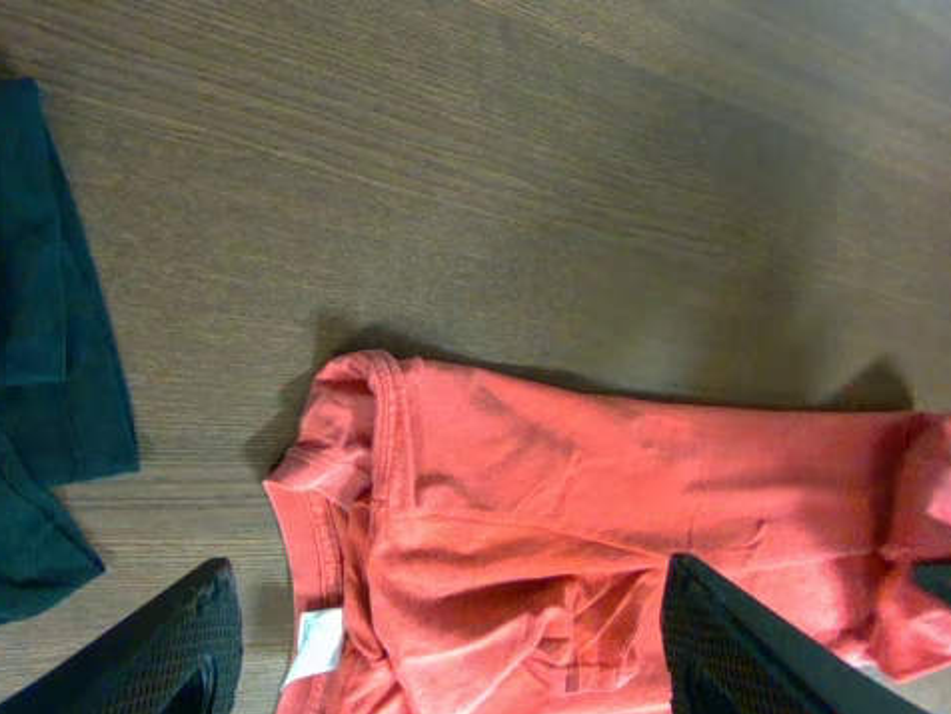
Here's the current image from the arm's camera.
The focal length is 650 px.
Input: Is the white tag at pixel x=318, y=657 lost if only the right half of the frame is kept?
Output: Yes.
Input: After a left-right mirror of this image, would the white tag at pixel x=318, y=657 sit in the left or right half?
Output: Right.
